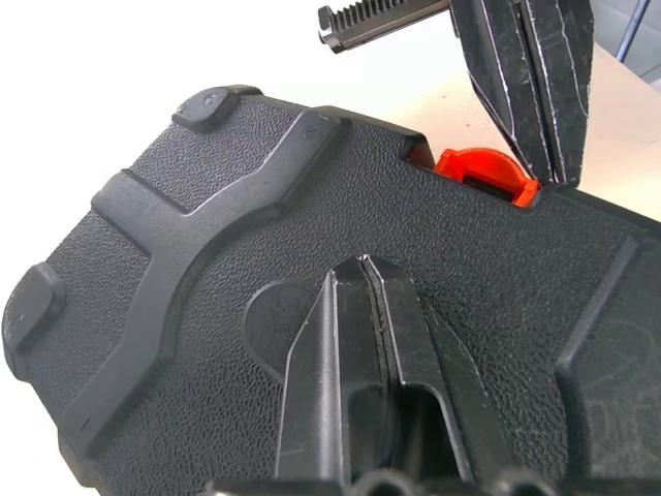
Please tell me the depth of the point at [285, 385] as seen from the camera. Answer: 63 millimeters
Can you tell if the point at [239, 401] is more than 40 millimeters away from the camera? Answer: yep
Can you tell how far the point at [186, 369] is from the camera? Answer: 105 millimeters
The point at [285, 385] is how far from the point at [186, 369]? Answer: 53 millimeters
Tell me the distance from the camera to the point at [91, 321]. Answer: 125 millimeters
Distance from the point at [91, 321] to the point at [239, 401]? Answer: 62 millimeters
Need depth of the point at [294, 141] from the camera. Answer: 126 millimeters
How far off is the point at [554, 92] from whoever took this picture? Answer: 98 millimeters
